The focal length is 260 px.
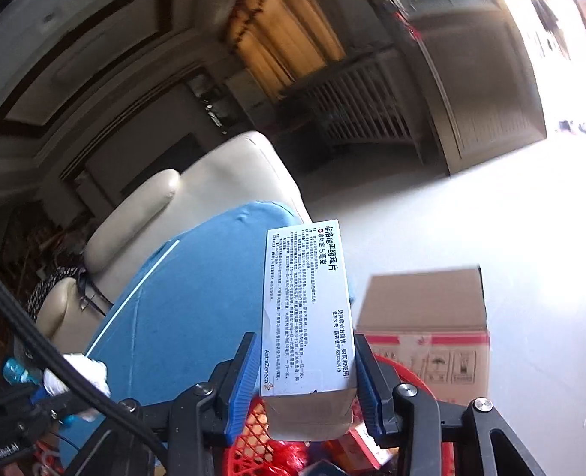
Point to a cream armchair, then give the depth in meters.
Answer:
[194, 207], 0.923 meters

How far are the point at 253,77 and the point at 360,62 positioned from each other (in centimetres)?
325.8

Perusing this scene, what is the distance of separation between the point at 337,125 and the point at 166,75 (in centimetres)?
362.4

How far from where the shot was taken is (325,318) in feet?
0.38

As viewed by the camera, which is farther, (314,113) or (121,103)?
(121,103)

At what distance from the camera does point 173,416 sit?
0.06 metres

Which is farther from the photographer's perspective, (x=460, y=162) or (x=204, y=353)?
(x=460, y=162)

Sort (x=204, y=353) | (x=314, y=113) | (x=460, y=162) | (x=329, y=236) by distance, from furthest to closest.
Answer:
1. (x=314, y=113)
2. (x=460, y=162)
3. (x=204, y=353)
4. (x=329, y=236)

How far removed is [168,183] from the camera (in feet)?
2.88

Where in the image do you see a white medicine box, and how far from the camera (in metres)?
(308,310), 0.120 metres

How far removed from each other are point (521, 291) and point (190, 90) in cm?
521.0

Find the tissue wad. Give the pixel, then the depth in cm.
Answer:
(87, 372), 12.7 cm

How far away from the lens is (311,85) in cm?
206.2

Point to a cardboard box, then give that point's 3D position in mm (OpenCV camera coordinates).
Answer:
[426,310], at (217, 113, 377)

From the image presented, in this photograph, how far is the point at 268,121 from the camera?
4352mm

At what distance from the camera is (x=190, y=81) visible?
157.03 inches

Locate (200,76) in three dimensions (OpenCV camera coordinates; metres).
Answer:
(-1.703, -3.033, 4.021)

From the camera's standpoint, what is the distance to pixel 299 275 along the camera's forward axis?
0.14m

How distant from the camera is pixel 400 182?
1.61m

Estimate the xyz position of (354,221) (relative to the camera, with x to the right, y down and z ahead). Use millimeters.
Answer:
(365, -104, 1539)

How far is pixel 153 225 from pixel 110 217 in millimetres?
195
